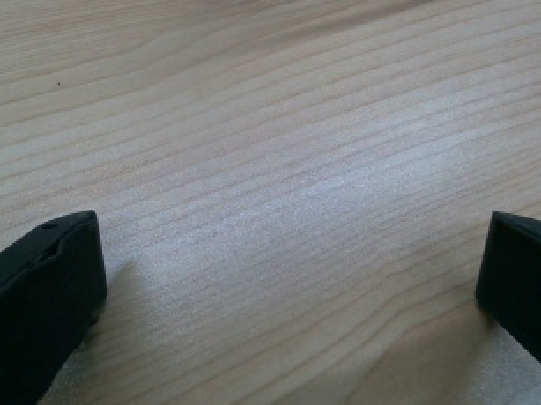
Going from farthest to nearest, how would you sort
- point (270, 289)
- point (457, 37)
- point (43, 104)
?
point (457, 37) → point (43, 104) → point (270, 289)

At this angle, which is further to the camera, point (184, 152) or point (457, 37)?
point (457, 37)

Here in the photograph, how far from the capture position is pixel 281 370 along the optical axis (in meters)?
0.09

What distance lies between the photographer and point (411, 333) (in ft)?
0.31

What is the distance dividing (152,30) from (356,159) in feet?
0.29

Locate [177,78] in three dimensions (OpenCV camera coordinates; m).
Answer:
(-0.032, -0.042, 0.128)

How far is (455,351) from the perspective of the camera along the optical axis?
94 mm

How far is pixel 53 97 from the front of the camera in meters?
0.12

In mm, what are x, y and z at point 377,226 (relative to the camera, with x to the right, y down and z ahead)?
(30, 7, 107)

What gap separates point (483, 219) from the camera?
0.360 feet

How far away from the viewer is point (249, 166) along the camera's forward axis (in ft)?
0.37

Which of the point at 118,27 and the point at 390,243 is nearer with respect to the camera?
the point at 390,243

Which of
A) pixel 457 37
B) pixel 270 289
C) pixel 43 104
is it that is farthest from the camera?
pixel 457 37

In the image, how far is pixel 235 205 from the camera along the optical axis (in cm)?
10.8

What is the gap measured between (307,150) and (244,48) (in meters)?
0.05

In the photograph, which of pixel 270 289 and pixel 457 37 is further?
pixel 457 37

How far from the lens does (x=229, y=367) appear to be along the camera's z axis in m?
0.09

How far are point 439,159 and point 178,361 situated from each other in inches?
3.67

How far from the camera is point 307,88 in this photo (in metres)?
0.13

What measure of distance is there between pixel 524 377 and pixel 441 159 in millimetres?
61

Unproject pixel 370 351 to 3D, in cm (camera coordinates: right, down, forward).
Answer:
(2.4, 3.6, 9.3)

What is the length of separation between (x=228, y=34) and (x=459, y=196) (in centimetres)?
9.5
